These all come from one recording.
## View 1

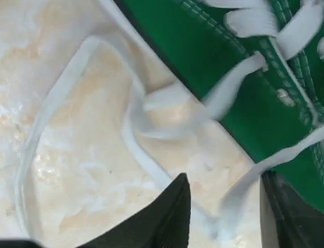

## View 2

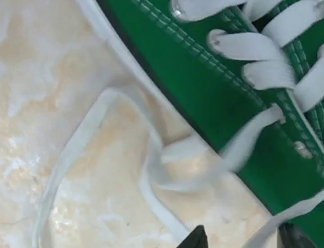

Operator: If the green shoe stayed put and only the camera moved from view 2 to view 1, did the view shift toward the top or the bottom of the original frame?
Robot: The bottom
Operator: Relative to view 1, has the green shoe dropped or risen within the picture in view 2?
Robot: Dropped
